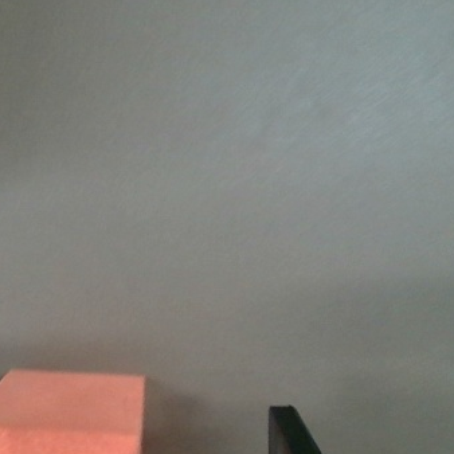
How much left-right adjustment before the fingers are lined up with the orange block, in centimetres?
2.1 left
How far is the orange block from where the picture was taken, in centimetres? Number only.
16.3
